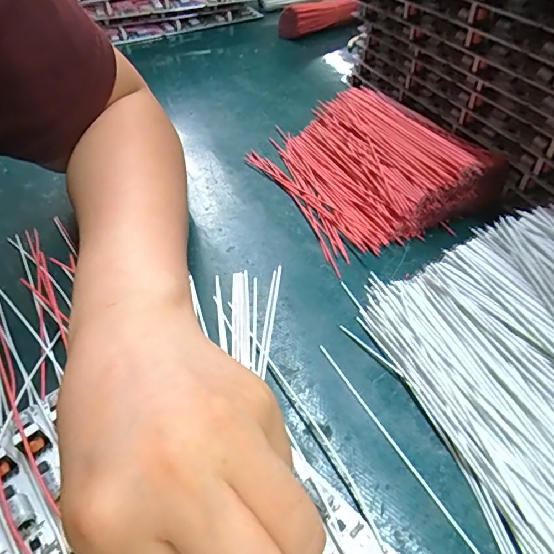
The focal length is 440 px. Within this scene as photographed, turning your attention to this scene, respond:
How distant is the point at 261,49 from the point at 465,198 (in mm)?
373

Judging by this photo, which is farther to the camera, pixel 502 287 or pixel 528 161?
pixel 528 161

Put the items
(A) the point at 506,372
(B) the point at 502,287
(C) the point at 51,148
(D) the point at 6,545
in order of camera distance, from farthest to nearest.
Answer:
1. (C) the point at 51,148
2. (B) the point at 502,287
3. (A) the point at 506,372
4. (D) the point at 6,545

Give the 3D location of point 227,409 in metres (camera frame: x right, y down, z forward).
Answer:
(-0.014, 0.037, 0.124)

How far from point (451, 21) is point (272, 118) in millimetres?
172

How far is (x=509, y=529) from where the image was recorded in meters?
0.169

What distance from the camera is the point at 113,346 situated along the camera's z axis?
0.155 meters

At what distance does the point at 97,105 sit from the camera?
0.265 m

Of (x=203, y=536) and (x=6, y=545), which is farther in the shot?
(x=6, y=545)

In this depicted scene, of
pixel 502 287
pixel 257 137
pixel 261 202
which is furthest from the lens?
pixel 257 137

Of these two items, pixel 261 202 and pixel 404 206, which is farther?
pixel 261 202

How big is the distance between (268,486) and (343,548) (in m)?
0.072

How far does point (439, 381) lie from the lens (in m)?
0.209

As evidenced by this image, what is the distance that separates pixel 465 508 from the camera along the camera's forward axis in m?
0.177

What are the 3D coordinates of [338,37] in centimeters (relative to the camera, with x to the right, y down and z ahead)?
(7.5, -29.4, 54.3)

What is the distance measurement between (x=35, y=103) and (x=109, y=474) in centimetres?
21.0

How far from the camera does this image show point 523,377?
20.5cm

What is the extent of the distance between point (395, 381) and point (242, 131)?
0.927ft

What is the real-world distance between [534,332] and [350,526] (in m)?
0.126

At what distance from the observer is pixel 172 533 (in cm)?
10.6

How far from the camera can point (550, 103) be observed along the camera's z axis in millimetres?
265

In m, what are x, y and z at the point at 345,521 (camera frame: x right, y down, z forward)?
(0.027, 0.095, 0.172)

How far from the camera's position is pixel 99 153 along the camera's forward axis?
24.8 centimetres
